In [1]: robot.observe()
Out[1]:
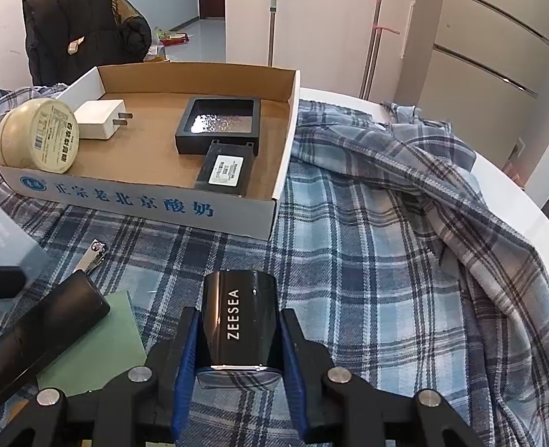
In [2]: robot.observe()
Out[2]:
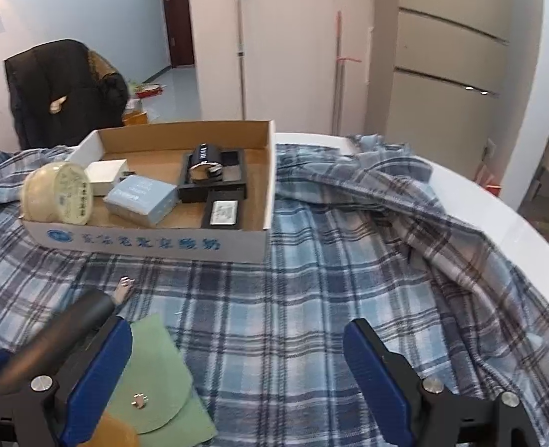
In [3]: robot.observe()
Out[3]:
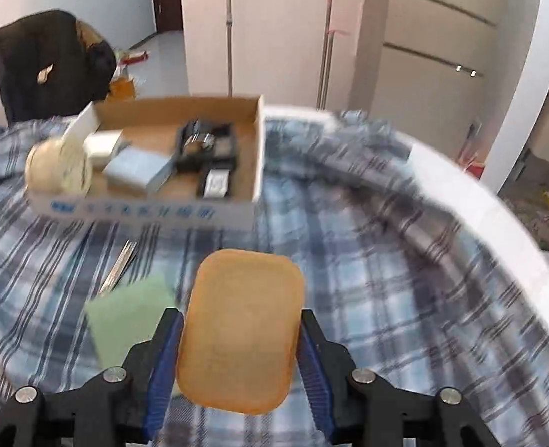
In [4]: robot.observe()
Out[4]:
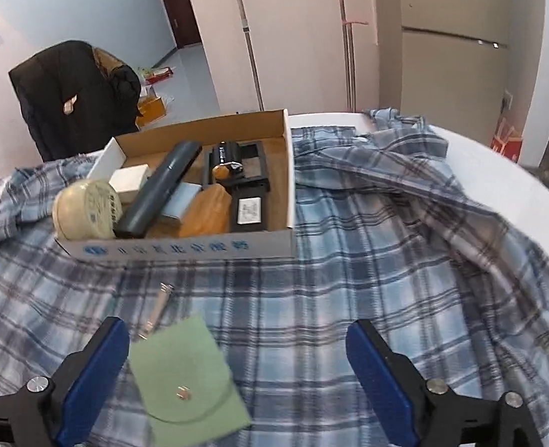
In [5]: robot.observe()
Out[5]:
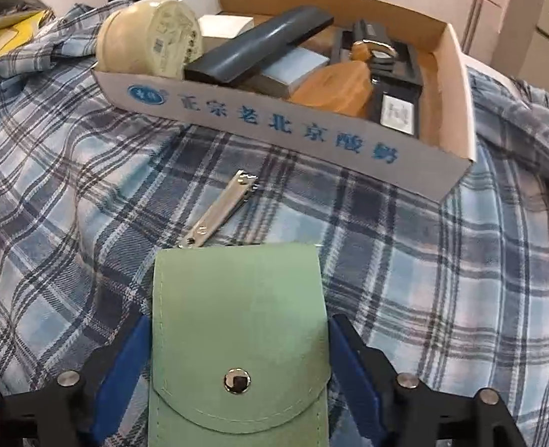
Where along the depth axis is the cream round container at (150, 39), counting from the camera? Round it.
About 15 cm
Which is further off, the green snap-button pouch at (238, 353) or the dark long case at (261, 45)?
The dark long case
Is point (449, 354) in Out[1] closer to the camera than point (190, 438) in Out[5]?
No
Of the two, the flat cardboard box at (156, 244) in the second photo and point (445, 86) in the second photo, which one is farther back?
Point (445, 86) in the second photo
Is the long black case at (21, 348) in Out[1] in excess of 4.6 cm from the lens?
Yes
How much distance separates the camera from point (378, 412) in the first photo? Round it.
About 6 cm
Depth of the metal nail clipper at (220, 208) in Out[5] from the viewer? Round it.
About 15 cm
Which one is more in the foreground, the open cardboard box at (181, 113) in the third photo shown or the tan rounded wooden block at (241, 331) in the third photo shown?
The tan rounded wooden block
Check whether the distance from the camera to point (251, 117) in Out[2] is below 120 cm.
No
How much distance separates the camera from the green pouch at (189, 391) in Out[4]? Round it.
About 19 cm
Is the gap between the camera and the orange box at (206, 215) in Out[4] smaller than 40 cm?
Yes
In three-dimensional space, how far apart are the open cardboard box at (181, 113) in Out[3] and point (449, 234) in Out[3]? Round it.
About 34 cm
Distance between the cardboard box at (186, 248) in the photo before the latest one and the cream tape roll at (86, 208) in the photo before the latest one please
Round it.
About 11 cm
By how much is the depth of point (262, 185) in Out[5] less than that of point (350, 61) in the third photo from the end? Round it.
133 cm
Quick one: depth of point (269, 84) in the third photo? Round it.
About 163 cm
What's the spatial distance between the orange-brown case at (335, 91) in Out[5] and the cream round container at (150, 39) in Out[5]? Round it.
About 11 cm
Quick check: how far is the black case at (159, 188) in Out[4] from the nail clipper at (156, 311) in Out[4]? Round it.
About 13 cm
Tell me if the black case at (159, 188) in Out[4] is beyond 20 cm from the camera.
Yes
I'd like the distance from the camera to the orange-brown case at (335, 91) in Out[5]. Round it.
About 16 cm
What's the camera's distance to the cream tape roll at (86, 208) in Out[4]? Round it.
About 25 cm
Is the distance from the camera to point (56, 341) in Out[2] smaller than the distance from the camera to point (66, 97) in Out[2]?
Yes
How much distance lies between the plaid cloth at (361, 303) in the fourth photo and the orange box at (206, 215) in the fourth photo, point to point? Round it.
About 15 cm
